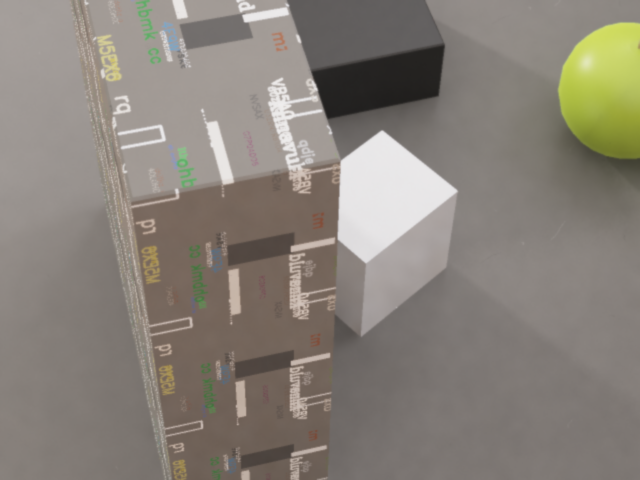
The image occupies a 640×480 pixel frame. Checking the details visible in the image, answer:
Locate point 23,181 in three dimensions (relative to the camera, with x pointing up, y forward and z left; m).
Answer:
(0.030, 0.738, 0.150)

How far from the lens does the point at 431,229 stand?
0.668 metres

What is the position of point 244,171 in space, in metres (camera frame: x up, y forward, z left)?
(0.018, 0.389, 0.020)

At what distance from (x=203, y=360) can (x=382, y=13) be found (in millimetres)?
341

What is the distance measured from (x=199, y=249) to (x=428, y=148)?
36.1cm

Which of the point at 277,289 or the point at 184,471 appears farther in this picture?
the point at 184,471

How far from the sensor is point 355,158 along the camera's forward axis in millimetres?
672

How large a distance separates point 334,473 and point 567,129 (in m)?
0.234

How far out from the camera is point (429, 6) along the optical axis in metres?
0.814

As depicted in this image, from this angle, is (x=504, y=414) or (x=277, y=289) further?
(x=504, y=414)

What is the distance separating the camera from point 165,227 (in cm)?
39.6

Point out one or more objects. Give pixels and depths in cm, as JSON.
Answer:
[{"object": "block", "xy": [388, 231], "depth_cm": 64.8}]

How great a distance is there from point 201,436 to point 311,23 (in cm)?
31.1

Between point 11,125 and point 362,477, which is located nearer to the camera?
point 362,477

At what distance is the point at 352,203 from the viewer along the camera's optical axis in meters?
0.657

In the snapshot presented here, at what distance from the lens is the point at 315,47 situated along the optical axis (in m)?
0.739

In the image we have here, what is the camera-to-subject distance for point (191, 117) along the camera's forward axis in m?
0.400

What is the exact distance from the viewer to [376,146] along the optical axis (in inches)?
26.62
